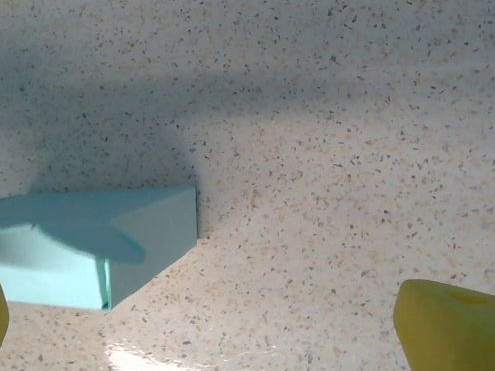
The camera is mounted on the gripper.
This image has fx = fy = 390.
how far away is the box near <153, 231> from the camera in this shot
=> 20.6 cm.
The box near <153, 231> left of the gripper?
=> Yes.
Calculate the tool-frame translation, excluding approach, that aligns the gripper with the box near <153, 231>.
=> Left by 2.3 cm; down by 5.5 cm.
